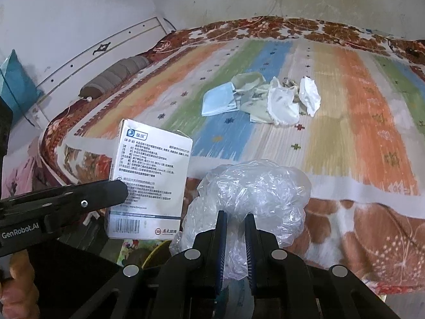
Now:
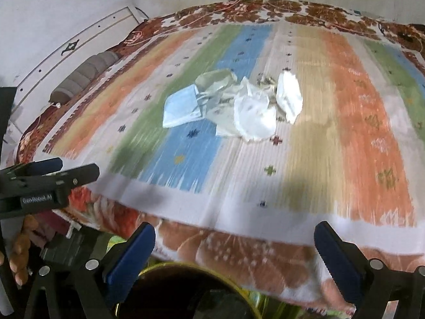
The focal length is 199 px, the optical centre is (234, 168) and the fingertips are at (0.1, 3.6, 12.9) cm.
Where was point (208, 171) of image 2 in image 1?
[245, 146]
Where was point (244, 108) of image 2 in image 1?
[276, 97]
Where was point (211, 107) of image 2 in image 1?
[245, 101]
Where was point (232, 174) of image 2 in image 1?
[264, 148]
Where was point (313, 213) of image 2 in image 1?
[333, 177]
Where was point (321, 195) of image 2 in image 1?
[338, 166]
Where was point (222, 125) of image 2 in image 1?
[255, 114]
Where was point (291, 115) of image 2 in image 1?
[311, 110]
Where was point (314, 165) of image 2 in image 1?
[331, 145]
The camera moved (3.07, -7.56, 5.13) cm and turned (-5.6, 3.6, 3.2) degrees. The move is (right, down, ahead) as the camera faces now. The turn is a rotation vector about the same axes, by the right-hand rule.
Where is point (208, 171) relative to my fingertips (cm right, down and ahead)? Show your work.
In image 1: (245, 146)
Lens distortion: small
Without the rotation = (245, 146) rotated by (5.6, -3.6, -3.2) degrees = (231, 126)
Parallax in y = 126 - 171 = -45 px
Pixels from centre = 126 - 168 = -42 px
Depth = (focal length · move down - pixels from centre · move ahead) / parallax = (199 · (-7.56) - (-42) · 5.13) / (-45) = (-1504.44 - (-215.46)) / (-45) = -1288.98 / (-45) = 28.6 cm
Right of the camera = (x - centre x) · depth / focal length = (208 - 234) · 28.6 / 199 = -3.7 cm
Down from the camera = (y - centre y) · depth / focal length = (171 - 168) · 28.6 / 199 = 0.4 cm
Offset = (right, down, depth) - fingertips = (-3.7, 0.4, 28.6) - (0.1, 3.6, 12.9) = (-3.8, -3.2, 15.7) cm
Would closing now pinch that exact spot? no
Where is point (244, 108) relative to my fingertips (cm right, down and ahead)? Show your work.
In image 1: (276, 97)
Lens distortion: too large to triangulate
Depth by eye ≈ 26.5 cm
Right of the camera ≈ 1.4 cm
Down from the camera ≈ -8.4 cm
Offset = (right, down, depth) - fingertips = (1.4, -8.4, 26.5) - (0.1, 3.6, 12.9) = (1.3, -12.0, 13.6) cm
Would closing now pinch that exact spot? no
